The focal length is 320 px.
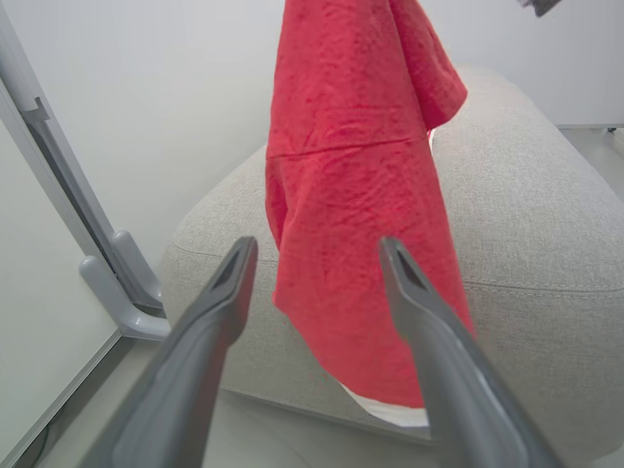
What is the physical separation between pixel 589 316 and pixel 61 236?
705 mm

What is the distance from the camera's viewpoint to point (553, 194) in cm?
30.6

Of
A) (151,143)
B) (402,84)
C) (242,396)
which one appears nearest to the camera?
(402,84)

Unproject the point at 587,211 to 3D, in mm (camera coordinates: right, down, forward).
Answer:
(263, -21, 283)

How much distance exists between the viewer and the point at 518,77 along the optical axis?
43.51 inches

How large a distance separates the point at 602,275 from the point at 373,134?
0.23 meters

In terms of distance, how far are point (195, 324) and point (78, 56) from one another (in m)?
0.68

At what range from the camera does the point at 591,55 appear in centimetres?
100.7

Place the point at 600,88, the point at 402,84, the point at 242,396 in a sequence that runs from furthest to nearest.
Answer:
the point at 600,88 → the point at 242,396 → the point at 402,84

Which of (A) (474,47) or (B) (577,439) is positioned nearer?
(B) (577,439)

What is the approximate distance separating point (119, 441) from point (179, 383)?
1.3 centimetres

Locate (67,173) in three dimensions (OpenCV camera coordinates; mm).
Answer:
(-412, -103, 538)

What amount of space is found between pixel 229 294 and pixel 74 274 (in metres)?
0.62

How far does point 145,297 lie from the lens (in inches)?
27.52

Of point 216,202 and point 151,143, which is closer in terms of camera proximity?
point 216,202

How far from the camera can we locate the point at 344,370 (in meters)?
0.21

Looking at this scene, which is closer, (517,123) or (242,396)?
(517,123)

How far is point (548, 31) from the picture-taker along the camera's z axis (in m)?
1.00

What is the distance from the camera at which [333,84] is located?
0.16 m

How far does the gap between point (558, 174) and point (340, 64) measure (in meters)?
0.32

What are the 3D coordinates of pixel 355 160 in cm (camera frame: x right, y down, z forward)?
(2.3, -3.9, 16.4)

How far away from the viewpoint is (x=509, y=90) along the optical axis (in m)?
0.68

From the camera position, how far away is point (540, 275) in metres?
0.25
